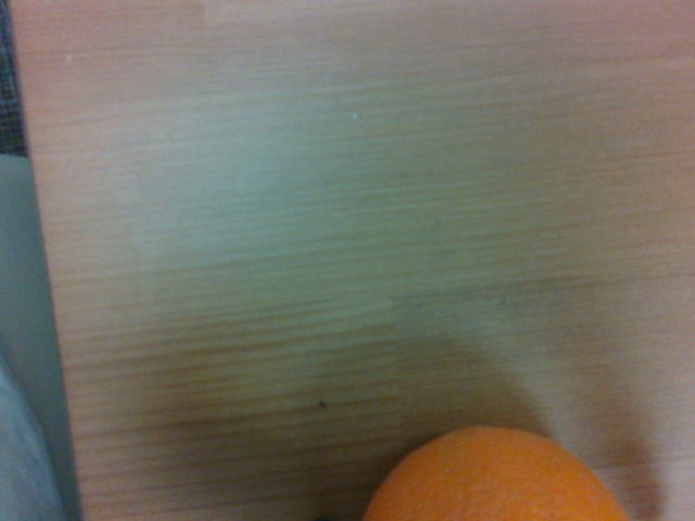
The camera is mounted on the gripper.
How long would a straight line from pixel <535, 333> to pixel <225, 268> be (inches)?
around 2.4 inches

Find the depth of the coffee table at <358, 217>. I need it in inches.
around 4.8 inches

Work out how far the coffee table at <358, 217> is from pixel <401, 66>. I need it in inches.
around 1.1 inches

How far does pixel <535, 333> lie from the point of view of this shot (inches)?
around 5.0 inches

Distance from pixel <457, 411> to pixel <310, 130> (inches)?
around 2.4 inches

